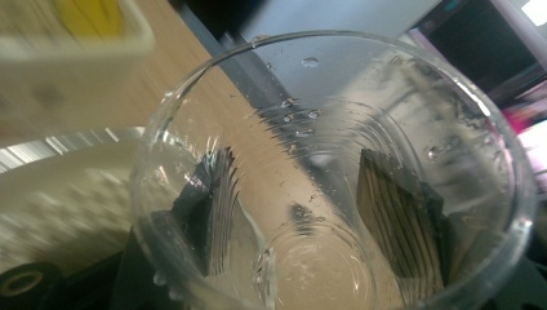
What's the z-distance of point column 88, row 21 from the camera in inches? Number only.
9.3
